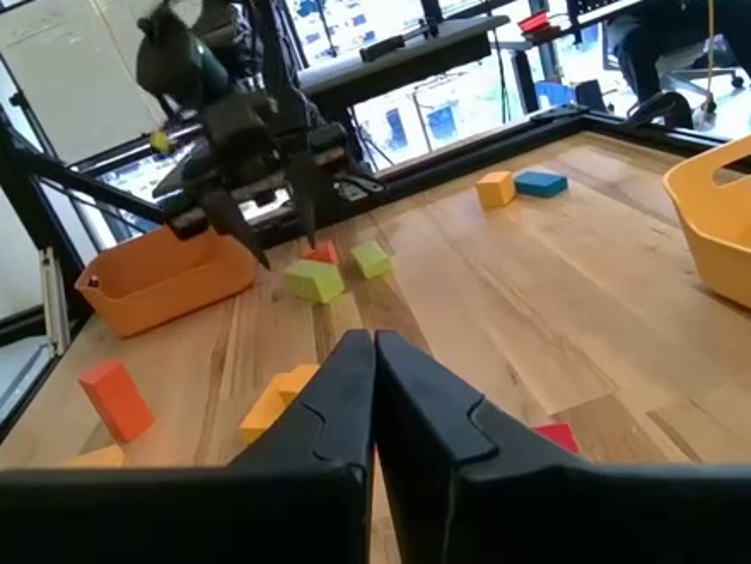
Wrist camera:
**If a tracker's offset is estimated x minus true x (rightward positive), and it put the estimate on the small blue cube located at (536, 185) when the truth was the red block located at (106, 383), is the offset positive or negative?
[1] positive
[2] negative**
1

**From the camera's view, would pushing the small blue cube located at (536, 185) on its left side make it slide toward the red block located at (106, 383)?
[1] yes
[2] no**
2

